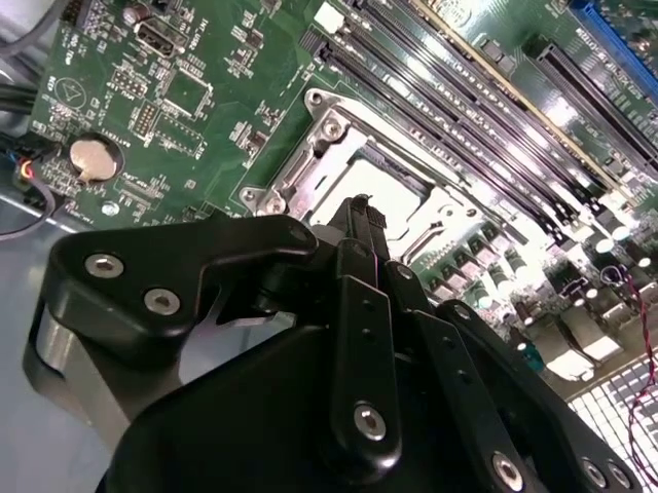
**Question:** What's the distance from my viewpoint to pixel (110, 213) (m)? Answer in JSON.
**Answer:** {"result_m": 0.20}

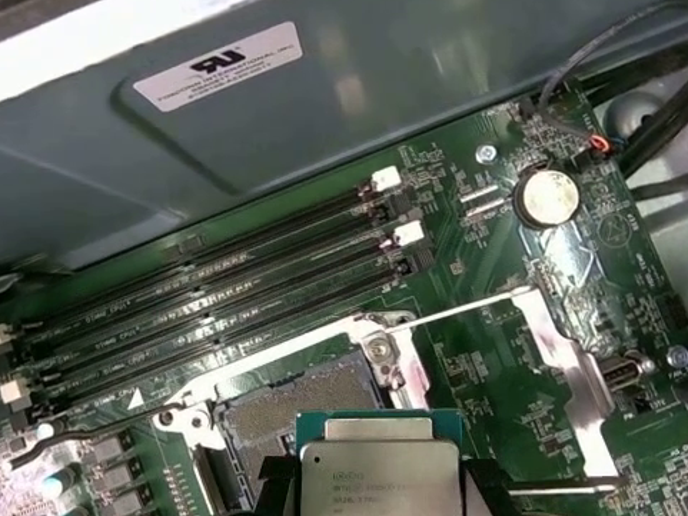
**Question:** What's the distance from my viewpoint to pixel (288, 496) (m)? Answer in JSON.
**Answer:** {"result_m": 0.14}

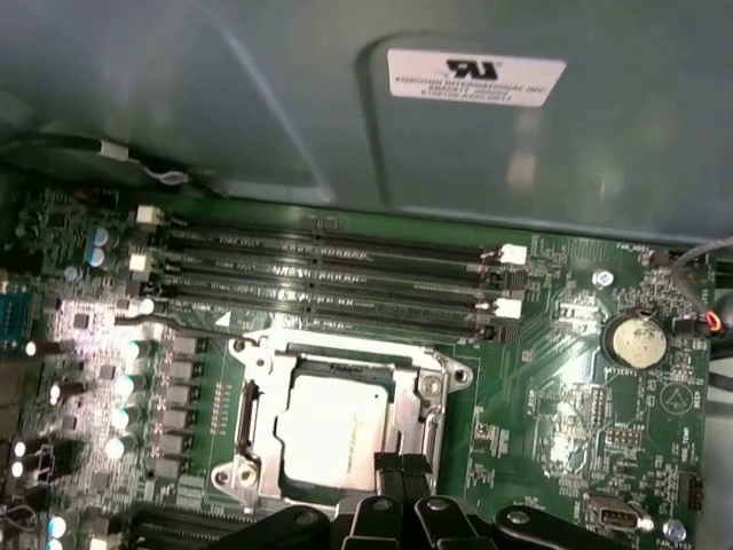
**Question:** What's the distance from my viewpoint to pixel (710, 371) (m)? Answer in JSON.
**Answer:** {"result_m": 0.19}

